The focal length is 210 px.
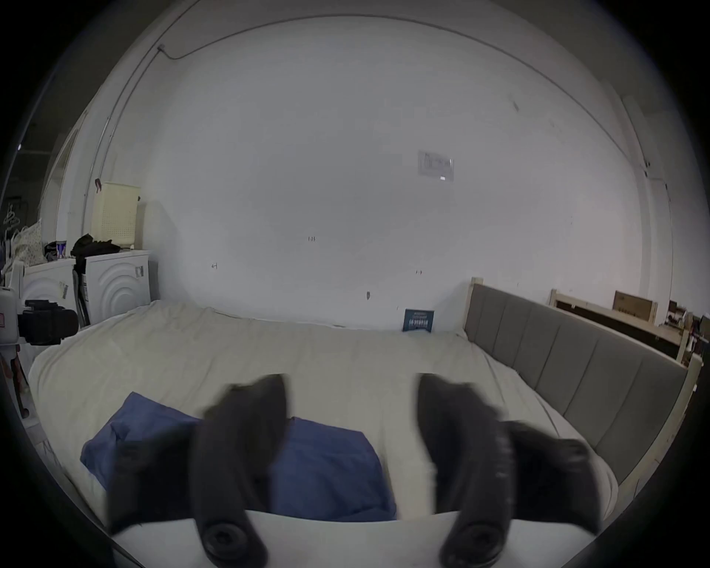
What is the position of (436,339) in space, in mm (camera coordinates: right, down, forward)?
(424, 285, 1015)

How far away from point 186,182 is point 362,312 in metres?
1.531

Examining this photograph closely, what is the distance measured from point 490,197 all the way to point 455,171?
0.937 ft

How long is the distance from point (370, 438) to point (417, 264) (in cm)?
93.4

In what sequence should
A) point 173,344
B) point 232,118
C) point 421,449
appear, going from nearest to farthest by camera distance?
point 421,449 → point 173,344 → point 232,118

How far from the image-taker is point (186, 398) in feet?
1.273

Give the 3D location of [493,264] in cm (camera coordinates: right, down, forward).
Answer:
(86.9, -12.6, 113.9)

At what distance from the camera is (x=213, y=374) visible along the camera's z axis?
0.525m

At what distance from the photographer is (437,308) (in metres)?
1.183

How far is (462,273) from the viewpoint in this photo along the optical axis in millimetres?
1150

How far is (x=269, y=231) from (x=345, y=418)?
1.035 meters

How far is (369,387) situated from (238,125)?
166.5cm

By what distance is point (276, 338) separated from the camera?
34.63 inches

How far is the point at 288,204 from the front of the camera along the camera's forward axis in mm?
1098

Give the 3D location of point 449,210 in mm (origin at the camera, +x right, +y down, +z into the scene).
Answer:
(548, -430, 1096)

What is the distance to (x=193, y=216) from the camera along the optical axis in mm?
1103

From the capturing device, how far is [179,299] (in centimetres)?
118.9

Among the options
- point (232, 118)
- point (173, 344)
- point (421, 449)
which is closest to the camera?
point (421, 449)

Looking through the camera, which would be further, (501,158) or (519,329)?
(501,158)

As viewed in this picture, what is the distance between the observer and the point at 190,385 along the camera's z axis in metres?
0.441

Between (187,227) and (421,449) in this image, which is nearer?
(421,449)

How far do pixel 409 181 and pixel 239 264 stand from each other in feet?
3.637
